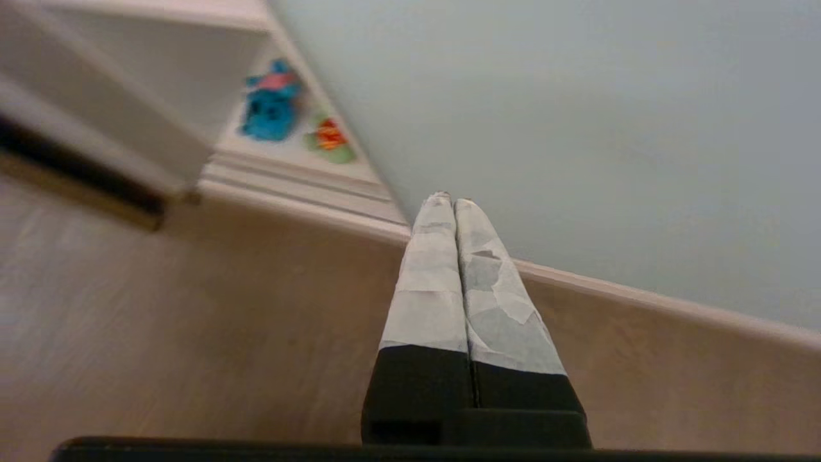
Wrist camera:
the teal-blue plush toy real width - 107 mm.
the teal-blue plush toy actual length - 193 mm.
depth to the teal-blue plush toy - 933 mm.
